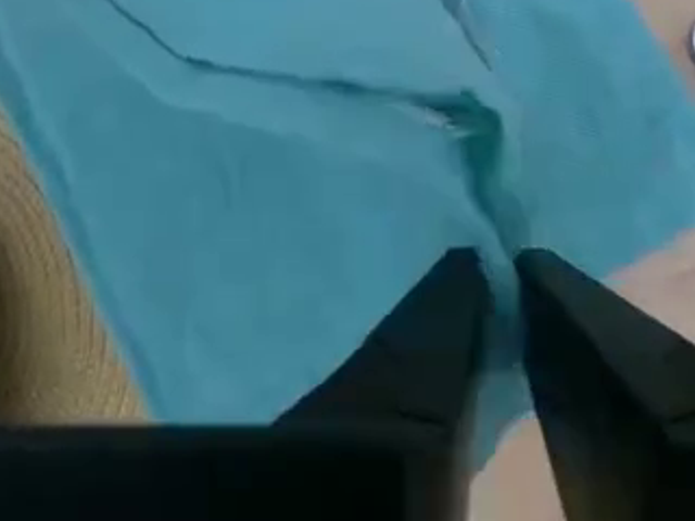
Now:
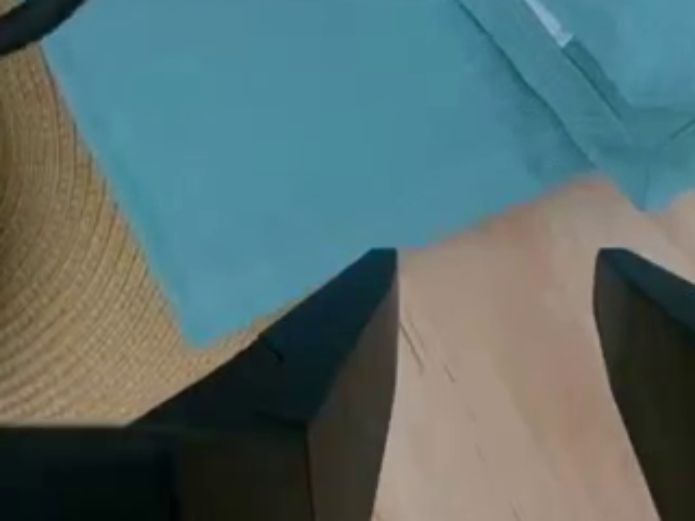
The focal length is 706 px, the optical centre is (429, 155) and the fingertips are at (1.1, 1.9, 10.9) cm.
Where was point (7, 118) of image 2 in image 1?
[34, 315]
